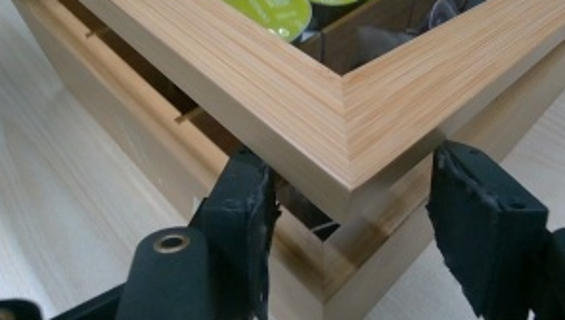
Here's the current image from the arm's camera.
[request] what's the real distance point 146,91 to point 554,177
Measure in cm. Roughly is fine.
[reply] Around 21 centimetres.
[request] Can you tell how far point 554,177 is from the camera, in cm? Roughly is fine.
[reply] Around 21 centimetres.
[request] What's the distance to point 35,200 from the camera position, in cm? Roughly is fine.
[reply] Point 35,200 sits about 22 centimetres away.
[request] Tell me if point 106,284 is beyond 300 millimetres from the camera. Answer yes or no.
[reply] no
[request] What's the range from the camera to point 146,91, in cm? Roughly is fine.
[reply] I'd say 16 centimetres.
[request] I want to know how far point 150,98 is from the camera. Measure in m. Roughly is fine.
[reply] Around 0.15 metres.
